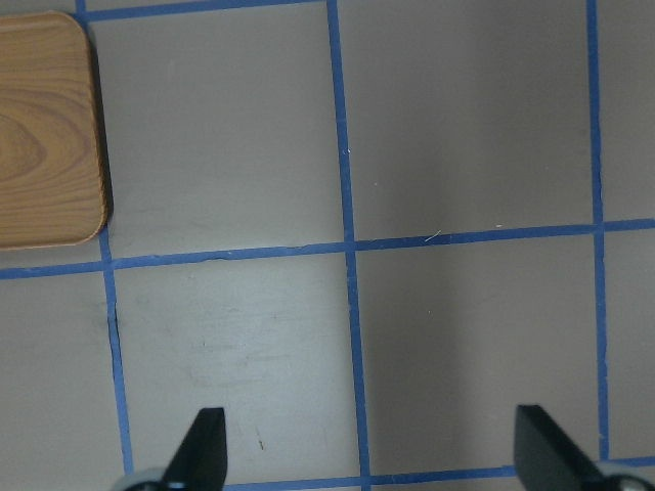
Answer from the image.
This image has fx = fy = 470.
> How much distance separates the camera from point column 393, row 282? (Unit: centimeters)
roughly 46.7 centimeters
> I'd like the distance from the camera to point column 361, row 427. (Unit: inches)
roughly 18.8 inches
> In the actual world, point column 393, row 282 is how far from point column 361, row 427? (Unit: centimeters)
roughly 15.0 centimeters
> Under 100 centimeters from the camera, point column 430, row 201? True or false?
true
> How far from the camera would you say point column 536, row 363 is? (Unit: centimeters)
roughly 47.0 centimeters
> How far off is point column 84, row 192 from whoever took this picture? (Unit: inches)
roughly 18.2 inches
